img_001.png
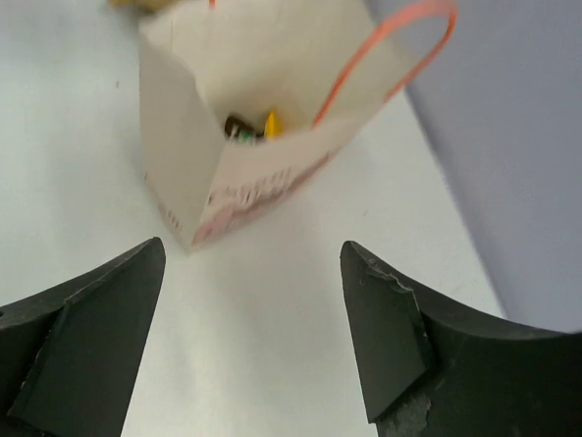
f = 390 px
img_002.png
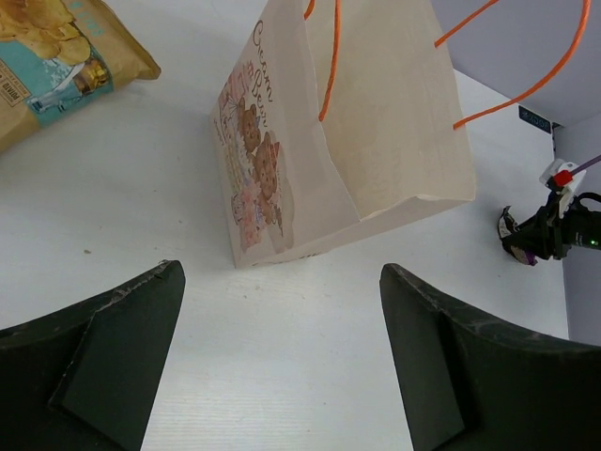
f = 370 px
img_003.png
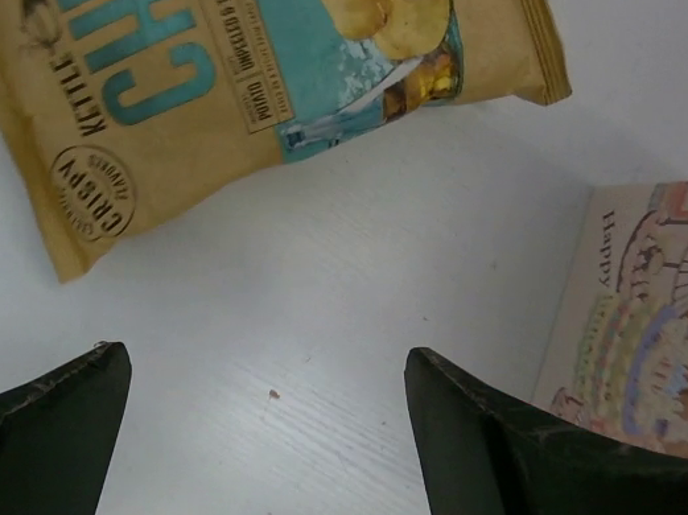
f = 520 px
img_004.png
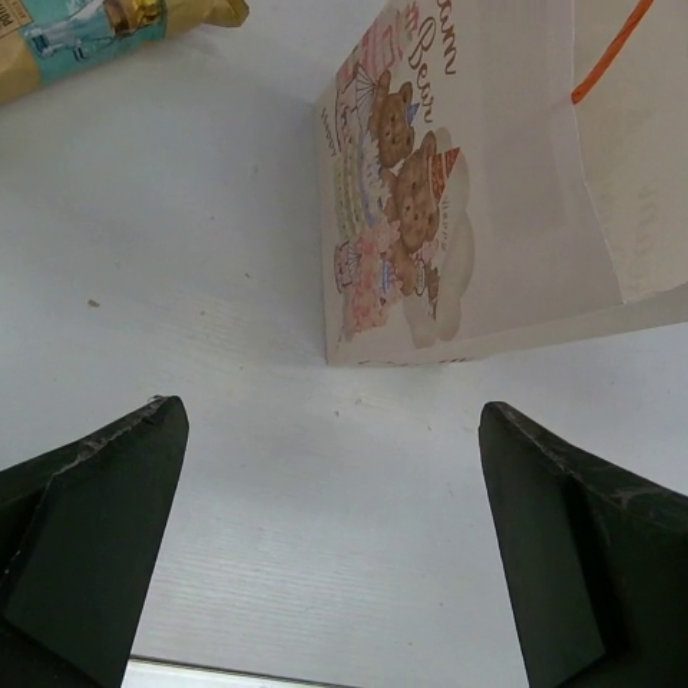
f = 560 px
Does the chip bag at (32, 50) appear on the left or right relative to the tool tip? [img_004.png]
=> left
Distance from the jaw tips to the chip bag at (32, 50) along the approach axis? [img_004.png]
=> roughly 24.7 centimetres
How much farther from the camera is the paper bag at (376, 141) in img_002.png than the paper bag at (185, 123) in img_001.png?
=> 8.6 centimetres
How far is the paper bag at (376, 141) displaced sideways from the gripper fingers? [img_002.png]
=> right: 8.9 centimetres
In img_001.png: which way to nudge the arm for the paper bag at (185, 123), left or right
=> left
